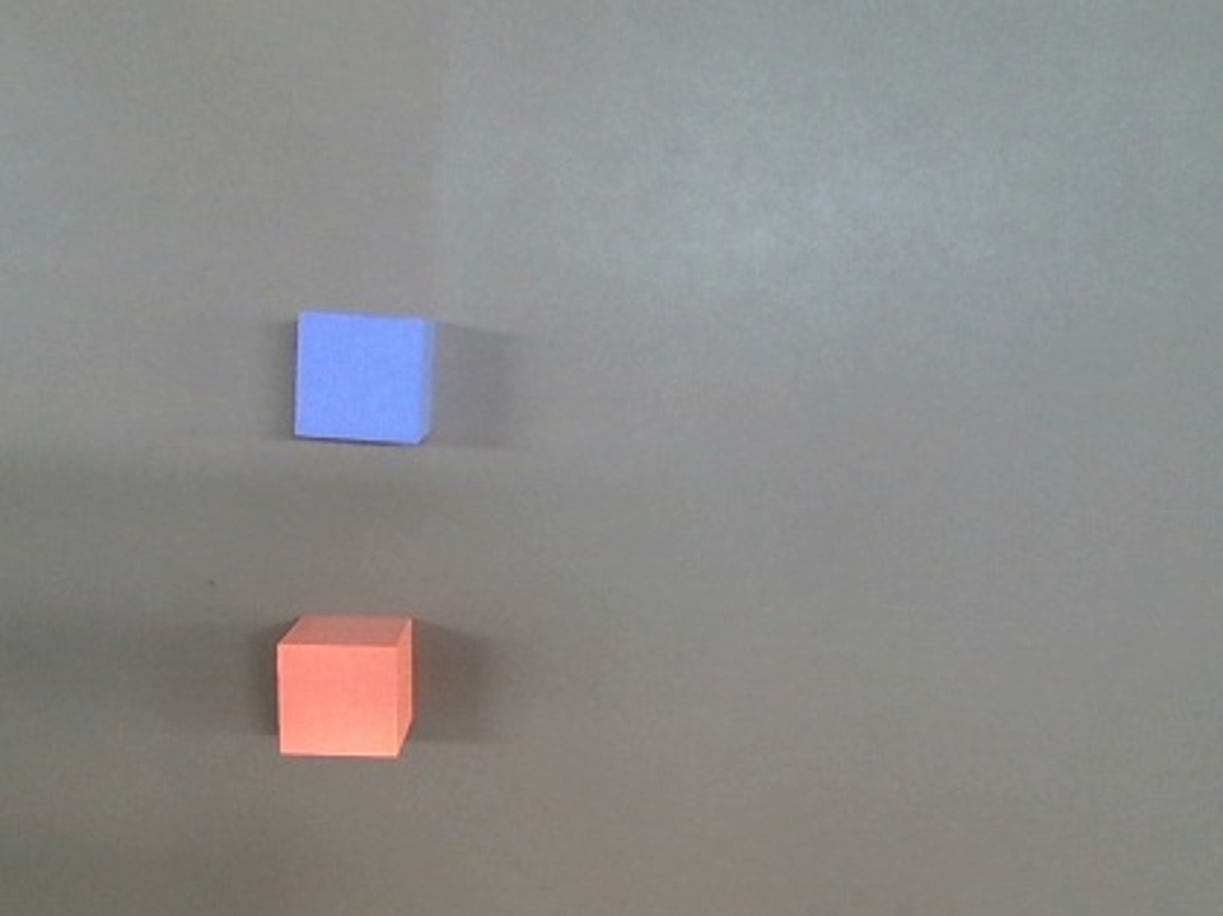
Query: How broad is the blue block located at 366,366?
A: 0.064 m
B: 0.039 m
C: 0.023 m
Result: A: 0.064 m
